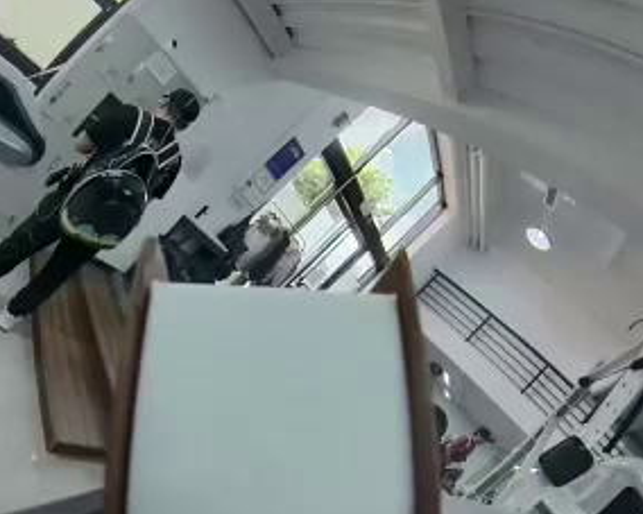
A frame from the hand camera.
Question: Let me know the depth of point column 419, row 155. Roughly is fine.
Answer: 557cm.

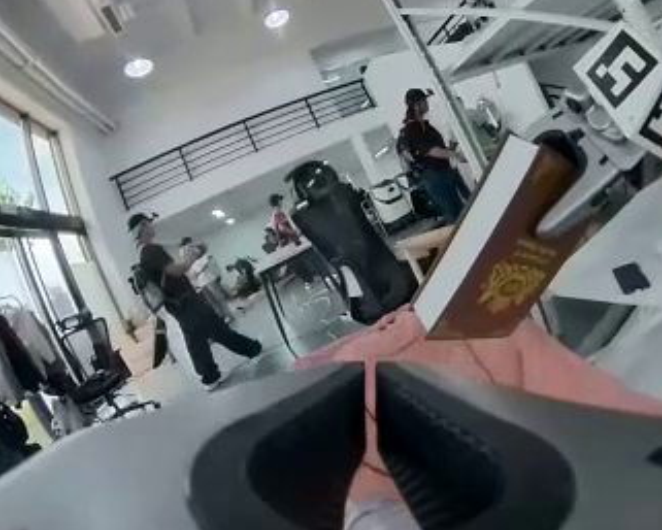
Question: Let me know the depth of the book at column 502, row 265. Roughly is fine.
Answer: 29cm.

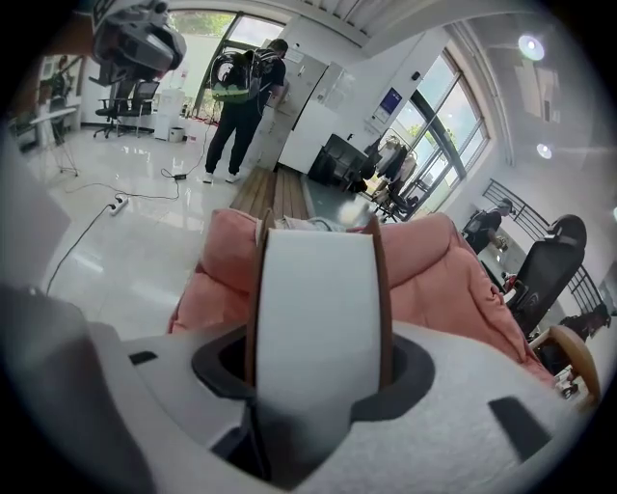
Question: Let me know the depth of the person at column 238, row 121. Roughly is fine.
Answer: 106cm.

